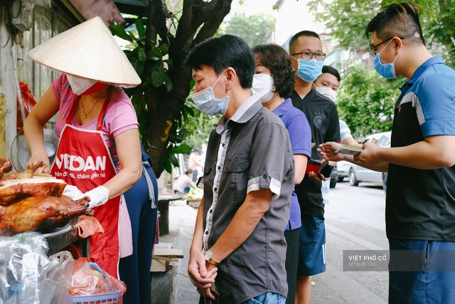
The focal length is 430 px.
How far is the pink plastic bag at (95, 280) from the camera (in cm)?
168.8
